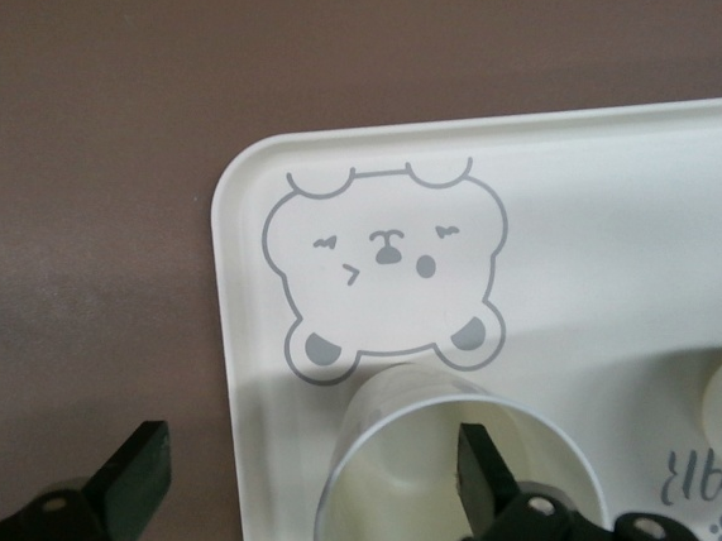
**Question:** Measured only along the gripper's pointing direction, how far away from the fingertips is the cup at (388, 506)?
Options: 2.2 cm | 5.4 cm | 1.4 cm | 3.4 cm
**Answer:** 3.4 cm

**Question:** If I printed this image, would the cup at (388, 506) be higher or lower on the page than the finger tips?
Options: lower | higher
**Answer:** lower

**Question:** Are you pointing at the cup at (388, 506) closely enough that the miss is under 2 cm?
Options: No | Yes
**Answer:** No

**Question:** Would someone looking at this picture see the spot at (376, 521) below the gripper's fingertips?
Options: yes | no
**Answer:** yes

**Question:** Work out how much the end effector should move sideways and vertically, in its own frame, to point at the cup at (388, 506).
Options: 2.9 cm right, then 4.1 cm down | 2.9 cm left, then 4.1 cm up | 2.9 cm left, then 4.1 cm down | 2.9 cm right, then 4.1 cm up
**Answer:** 2.9 cm right, then 4.1 cm down

